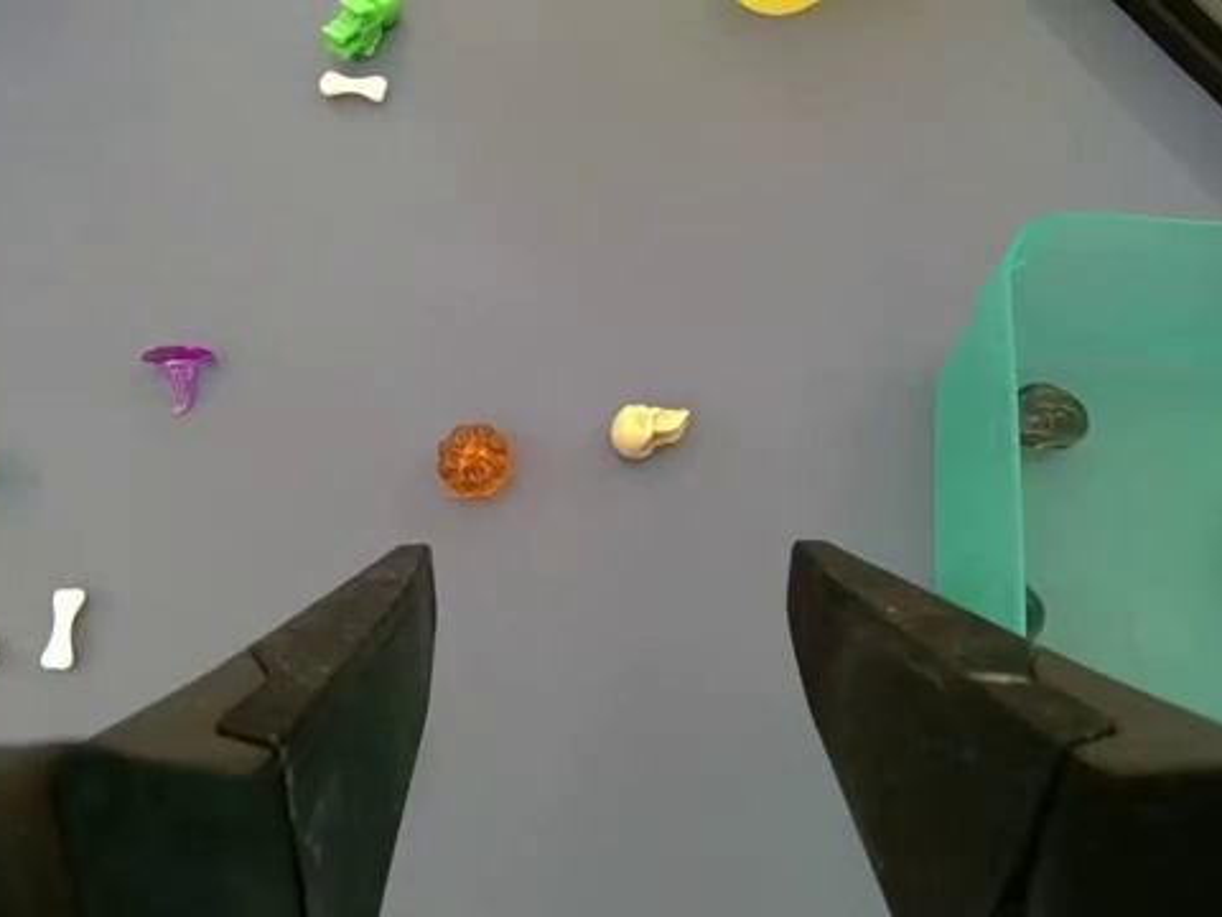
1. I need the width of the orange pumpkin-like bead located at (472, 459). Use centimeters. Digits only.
2.2
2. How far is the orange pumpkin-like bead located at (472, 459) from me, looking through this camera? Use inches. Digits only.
10.1
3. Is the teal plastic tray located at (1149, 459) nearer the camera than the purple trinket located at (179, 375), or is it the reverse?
teal plastic tray
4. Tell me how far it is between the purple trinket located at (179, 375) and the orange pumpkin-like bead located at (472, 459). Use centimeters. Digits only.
10.9
